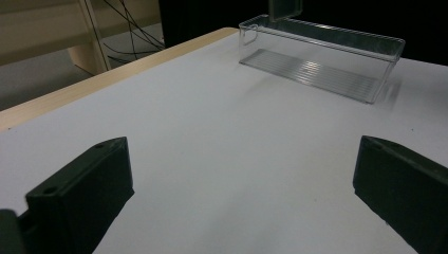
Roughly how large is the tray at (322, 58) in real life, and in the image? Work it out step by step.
Physical size ≈ 25.4 cm
Opposite edges: (238, 44), (390, 72)
Apparent size = √((390 − 238)² + (72 − 44)²) = 155 px
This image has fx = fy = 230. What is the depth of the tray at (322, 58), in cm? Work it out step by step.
Depth = focal length × physical size / apparent size = 230 × 25.4 / 155 = 37.7 cm
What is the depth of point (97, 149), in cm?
7.4
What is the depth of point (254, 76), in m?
0.422
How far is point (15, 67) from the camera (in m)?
1.910
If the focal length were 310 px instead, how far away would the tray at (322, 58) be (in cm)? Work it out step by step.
Depth = focal length × physical size / apparent size = 310 × 25.4 / 155 = 50.8 cm
